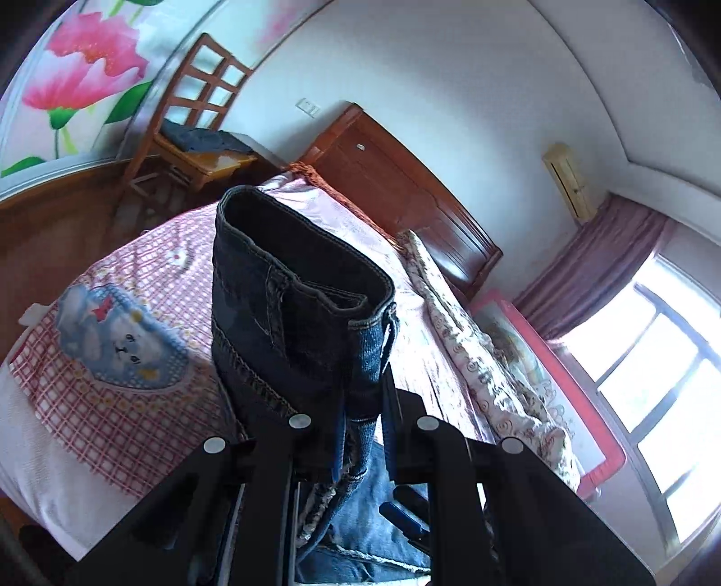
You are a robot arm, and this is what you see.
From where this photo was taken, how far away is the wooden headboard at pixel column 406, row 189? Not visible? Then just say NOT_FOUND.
1.74 m
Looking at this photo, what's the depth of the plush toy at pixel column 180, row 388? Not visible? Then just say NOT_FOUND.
NOT_FOUND
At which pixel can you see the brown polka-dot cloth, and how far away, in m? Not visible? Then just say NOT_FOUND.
NOT_FOUND
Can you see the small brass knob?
No
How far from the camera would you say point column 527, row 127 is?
1.58 m
